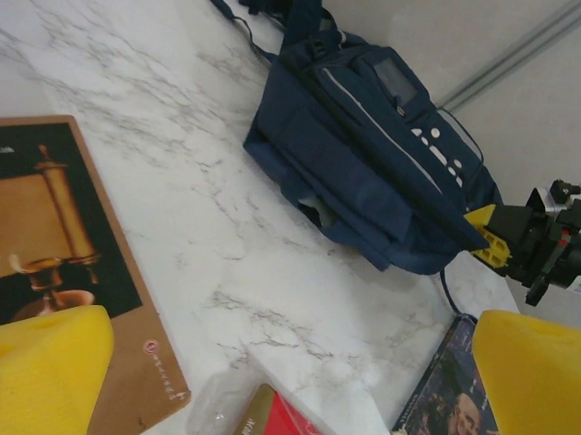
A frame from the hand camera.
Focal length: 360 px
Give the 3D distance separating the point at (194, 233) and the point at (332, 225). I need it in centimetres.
13.6
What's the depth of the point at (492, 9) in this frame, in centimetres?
60.2
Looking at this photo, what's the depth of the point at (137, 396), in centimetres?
19.7
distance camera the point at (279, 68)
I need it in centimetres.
32.8
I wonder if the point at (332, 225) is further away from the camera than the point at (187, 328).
yes
